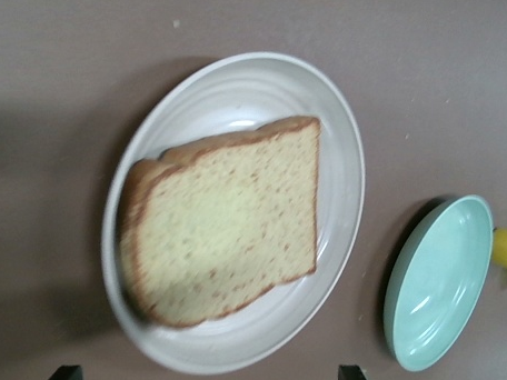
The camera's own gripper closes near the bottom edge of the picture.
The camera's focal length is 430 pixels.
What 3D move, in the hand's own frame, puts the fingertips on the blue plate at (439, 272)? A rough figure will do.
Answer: Right by 242 millimetres, down by 38 millimetres and forward by 331 millimetres.
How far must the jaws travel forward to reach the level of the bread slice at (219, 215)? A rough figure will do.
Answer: 95 millimetres.
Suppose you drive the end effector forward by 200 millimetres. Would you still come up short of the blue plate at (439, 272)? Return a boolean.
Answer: True
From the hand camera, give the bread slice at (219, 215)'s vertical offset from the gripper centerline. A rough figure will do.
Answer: Up by 52 millimetres.
